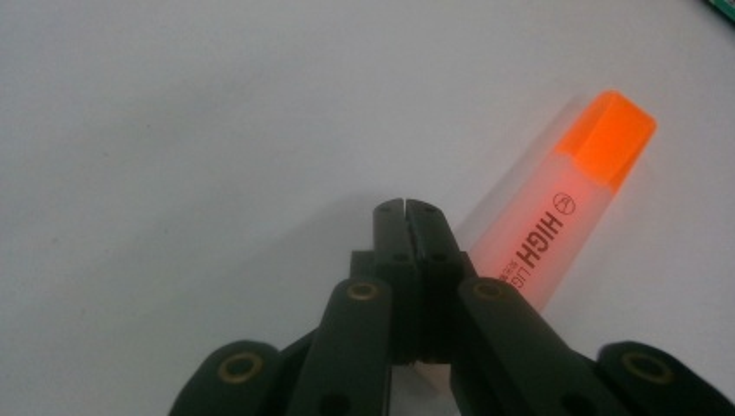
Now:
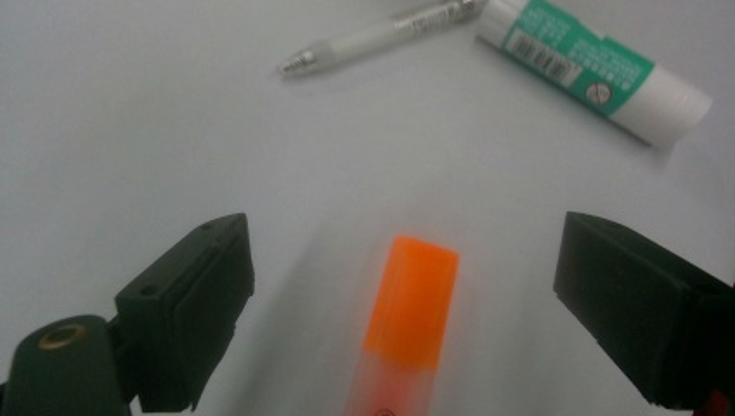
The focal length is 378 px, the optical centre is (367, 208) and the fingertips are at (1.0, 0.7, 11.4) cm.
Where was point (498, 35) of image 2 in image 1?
out of view
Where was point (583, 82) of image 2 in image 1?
out of view
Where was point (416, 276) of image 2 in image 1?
[620, 122]
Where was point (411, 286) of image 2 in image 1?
[615, 127]
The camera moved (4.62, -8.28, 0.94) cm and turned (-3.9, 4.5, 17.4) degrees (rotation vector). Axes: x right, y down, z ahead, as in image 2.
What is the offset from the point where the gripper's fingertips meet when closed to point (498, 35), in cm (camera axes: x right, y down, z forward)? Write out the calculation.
Match in image 1: out of view, so can't triangulate
Estimated depth ~ 16.6 cm
Right of the camera = (x - centre x) * depth / focal length = (498 - 367) * 16.6 / 378 = 5.8 cm
Down from the camera = (y - centre y) * depth / focal length = (35 - 208) * 16.6 / 378 = -7.6 cm
From the fingertips = (right, down, depth) - fingertips = (5.8, -7.6, 16.6) - (1.0, 0.7, 11.4) = (4.8, -8.3, 5.2) cm
Between the fingers? no
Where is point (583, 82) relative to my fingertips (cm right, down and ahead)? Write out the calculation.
Match in image 1: out of view, so can't triangulate
Estimated depth ~ 15.7 cm
Right of the camera = (x - centre x) * depth / focal length = (583 - 367) * 15.7 / 378 = 9.0 cm
Down from the camera = (y - centre y) * depth / focal length = (82 - 208) * 15.7 / 378 = -5.2 cm
From the fingertips = (right, down, depth) - fingertips = (9.0, -5.2, 15.7) - (1.0, 0.7, 11.4) = (8.0, -5.9, 4.3) cm
Between the fingers? no
